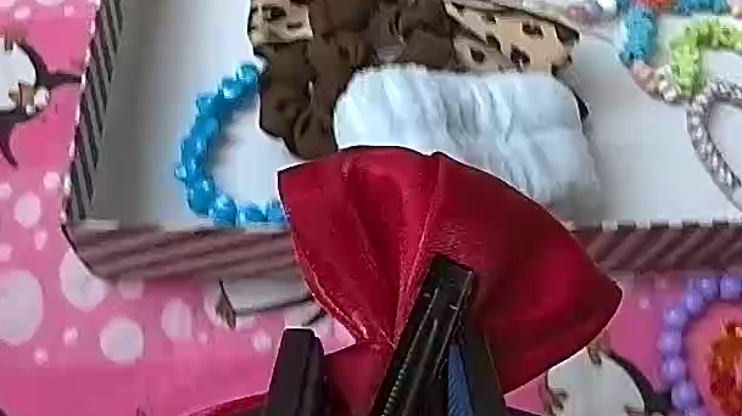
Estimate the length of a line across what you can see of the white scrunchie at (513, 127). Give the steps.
True size: about 7.9 cm
Edges: (348, 83), (592, 154)
Size in the image = sqrt((592 - 348)^2 + (154 - 83)^2) = 254 px
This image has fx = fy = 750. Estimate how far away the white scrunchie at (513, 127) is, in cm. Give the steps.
Depth = focal length * true size / size in the image = 750 * 7.9 / 254 = 23.3 cm
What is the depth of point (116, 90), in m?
0.241
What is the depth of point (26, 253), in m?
0.222
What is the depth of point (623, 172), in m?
0.260
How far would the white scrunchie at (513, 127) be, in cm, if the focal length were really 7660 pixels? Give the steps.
Depth = focal length * true size / size in the image = 7660 * 7.9 / 254 = 238.2 cm
